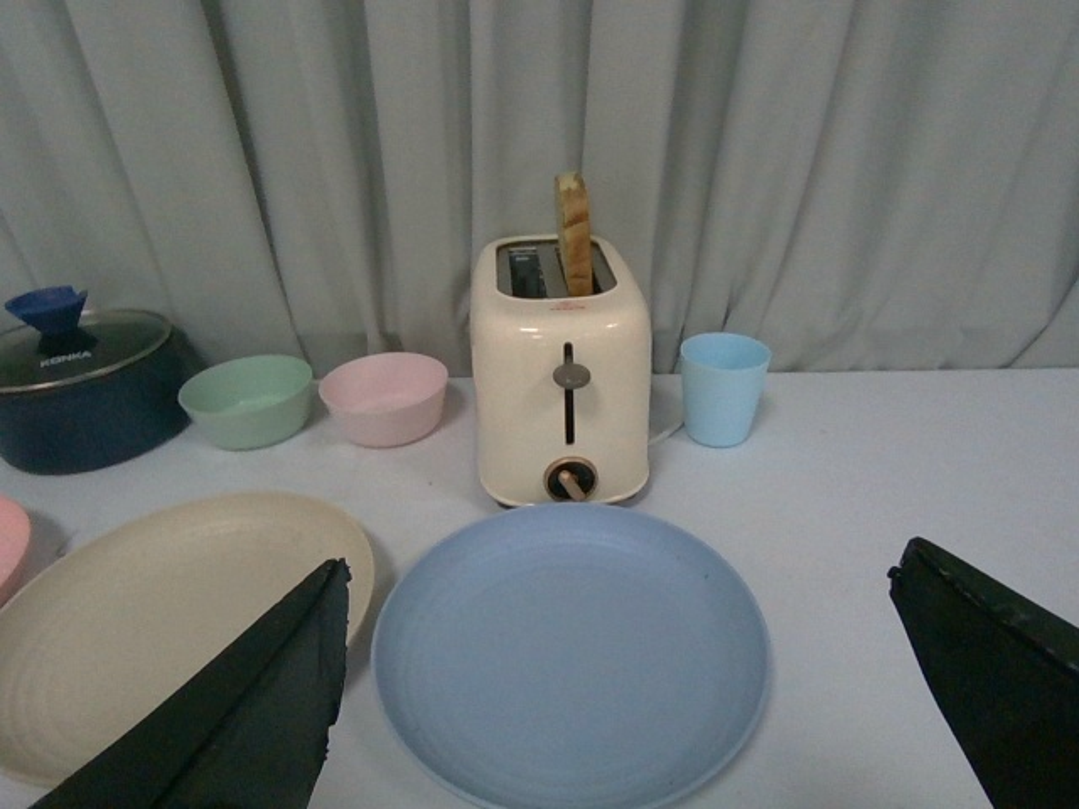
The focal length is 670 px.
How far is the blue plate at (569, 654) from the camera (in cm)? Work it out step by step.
Physical span ≈ 22.1 cm
Edges: (373, 656), (769, 656)
Apparent span = 769 - 373 = 396 px
Distance = focal length × physical span / apparent span = 670 × 22.1 / 396 = 37.4 cm
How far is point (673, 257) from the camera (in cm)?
62.6
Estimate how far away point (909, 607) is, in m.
0.095
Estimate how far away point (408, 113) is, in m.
0.545
